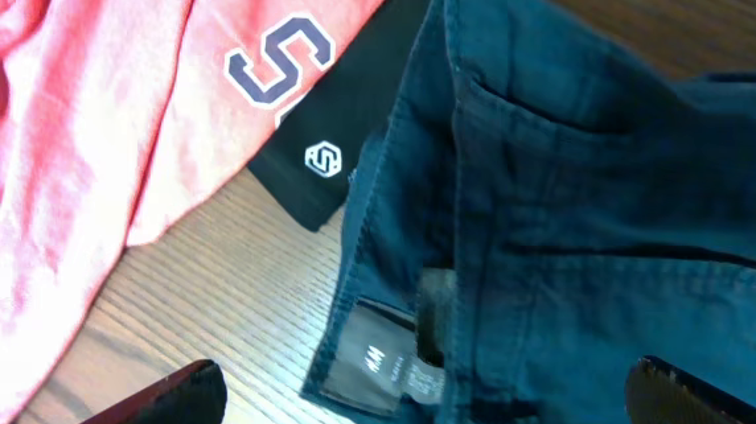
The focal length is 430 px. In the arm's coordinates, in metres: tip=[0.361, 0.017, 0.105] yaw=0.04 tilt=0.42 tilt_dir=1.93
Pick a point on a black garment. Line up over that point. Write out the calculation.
Black garment: pixel (327, 126)
Where the gripper would land: (454, 293)
Offset right in the picture ≈ -0.063 m
Offset up in the picture ≈ 0.077 m
Picture right, in the arm's axes = (cos(yaw), sin(yaw)) = (cos(0.04), sin(0.04)) = (0.999, 0.040)
Picture up, in the arm's axes = (-sin(yaw), cos(yaw)) = (-0.040, 0.999)
Move = offset right * picture right + offset up * picture up = -0.063 * (0.999, 0.040) + 0.077 * (-0.040, 0.999) = (-0.066, 0.074) m
New position = tip + move = (0.361, 0.017) + (-0.066, 0.074) = (0.295, 0.091) m
Distance to move = sqrt((-0.066)^2 + 0.074^2) = 0.099 m
Lined up already (within 0.02 m)? 0.099 >= 0.02, so no
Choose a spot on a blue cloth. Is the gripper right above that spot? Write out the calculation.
Blue cloth: pixel (621, 196)
Where the gripper would land: (454, 293)
Offset right in the picture ≈ 0.073 m
Offset up in the picture ≈ 0.044 m
Picture right, in the arm's axes = (cos(yaw), sin(yaw)) = (cos(0.04), sin(0.04)) = (0.999, 0.040)
Picture up, in the arm's axes = (-sin(yaw), cos(yaw)) = (-0.040, 0.999)
Move = offset right * picture right + offset up * picture up = 0.073 * (0.999, 0.040) + 0.044 * (-0.040, 0.999) = (0.071, 0.047) m
New position = tip + move = (0.361, 0.017) + (0.071, 0.047) = (0.432, 0.064) m
Distance to move = sqrt(0.071^2 + 0.047^2) = 0.085 m
Lined up (within 0.02 m)? 0.085 >= 0.02, so no
